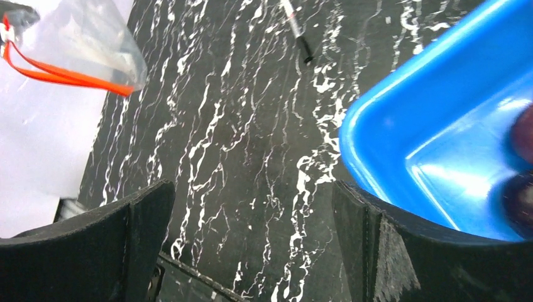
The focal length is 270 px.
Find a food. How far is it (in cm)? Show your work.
Location: (518, 185)
Endpoints: (517, 174), (517, 233)
Span in pixels = 233 - 174 = 59 px
Actual span ≈ 4.8 cm
Depth = focal length * actual span / span in pixels = 270 * 4.8 / 59 = 22.0 cm
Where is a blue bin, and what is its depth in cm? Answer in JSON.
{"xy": [430, 157], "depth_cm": 29.5}
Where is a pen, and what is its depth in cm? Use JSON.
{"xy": [308, 48], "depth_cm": 40.1}
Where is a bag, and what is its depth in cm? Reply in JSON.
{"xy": [71, 41], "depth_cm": 31.9}
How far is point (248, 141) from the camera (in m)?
0.428
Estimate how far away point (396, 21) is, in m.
0.346
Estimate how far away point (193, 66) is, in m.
0.530
